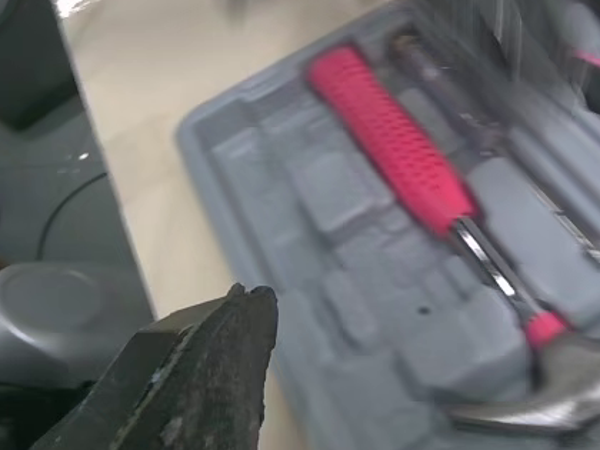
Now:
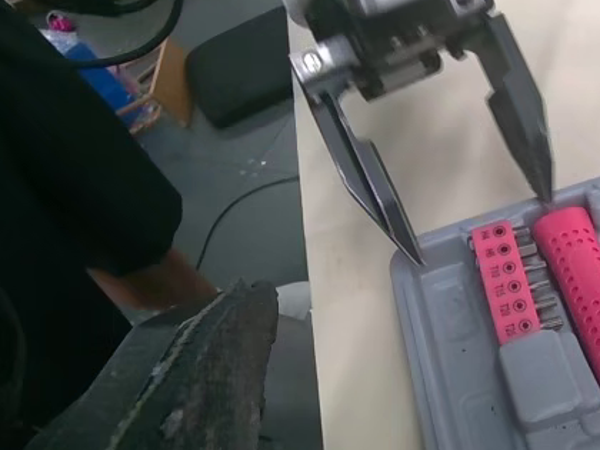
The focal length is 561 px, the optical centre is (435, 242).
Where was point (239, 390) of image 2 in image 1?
on the gripper
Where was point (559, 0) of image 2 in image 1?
out of view
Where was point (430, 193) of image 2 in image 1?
[213, 77]
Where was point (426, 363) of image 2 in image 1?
[227, 214]
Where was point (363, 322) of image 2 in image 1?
[166, 207]
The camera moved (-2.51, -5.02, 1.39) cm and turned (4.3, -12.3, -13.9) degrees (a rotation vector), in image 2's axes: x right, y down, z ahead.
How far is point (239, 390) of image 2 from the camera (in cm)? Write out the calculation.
In image 1: it moves with the camera, so can't triangulate
Depth by eye: about 8.0 cm
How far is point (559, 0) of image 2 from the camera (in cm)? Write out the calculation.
In image 1: out of view, so can't triangulate
Depth by eye: about 34.3 cm
